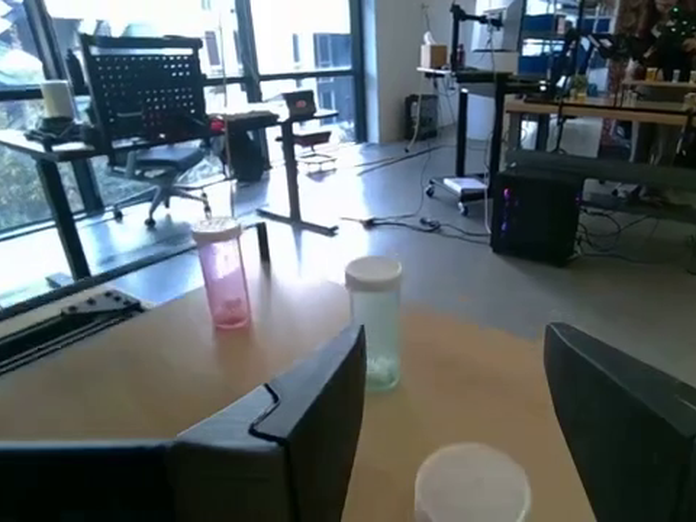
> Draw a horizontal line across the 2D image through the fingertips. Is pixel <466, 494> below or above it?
Pixel <466, 494> appears below the fingertips in the 2D image.
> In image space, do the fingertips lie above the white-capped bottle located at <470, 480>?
Yes.
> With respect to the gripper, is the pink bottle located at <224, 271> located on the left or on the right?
To bring the tool in line with the pink bottle located at <224, 271>, nudge it left.
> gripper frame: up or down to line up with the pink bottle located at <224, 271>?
In gripper coordinates, the vertical direction toward the pink bottle located at <224, 271> is down.
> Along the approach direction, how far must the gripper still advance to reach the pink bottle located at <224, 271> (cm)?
To be level with the pink bottle located at <224, 271>, the gripper must still advance 15.4 centimeters.
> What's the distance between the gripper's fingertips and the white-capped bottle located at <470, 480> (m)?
The separation between the fingertips and the white-capped bottle located at <470, 480> measures 0.033 meters.
